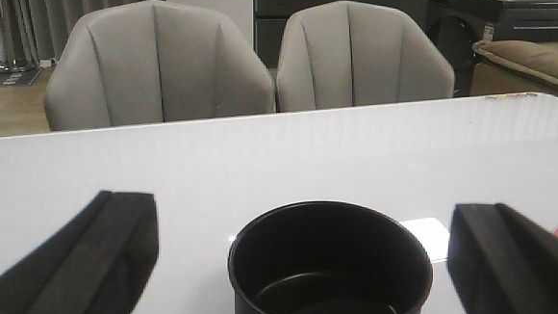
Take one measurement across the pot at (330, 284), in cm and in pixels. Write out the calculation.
True size ≈ 15.2 cm
Opposite edges: (232, 286), (431, 286)
Size in pixels = 431 - 232 = 199 px
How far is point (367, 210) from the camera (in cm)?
46.0
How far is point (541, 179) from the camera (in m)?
0.728
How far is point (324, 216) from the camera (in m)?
0.473
